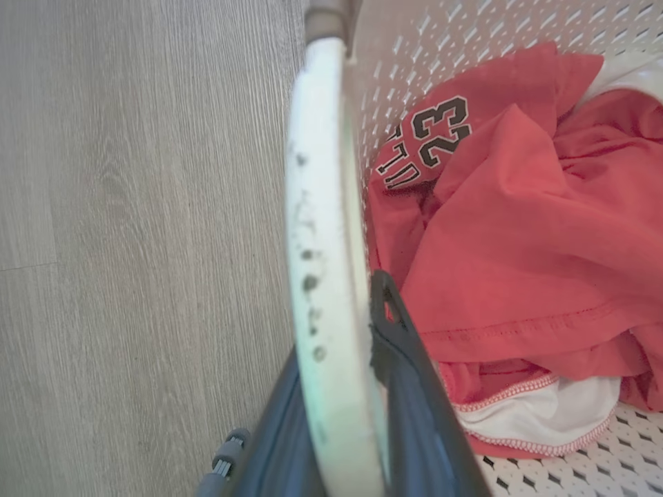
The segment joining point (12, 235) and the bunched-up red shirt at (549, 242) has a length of 51.1cm.
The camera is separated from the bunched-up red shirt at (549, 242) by 12.5cm.
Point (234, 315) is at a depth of 37.8cm.
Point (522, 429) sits 15.6cm from the camera.
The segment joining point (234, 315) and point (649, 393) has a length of 35.0cm.
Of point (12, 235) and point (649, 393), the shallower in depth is point (649, 393).
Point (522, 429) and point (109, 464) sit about 43.2cm from each other.
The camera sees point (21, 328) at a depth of 39.1cm.
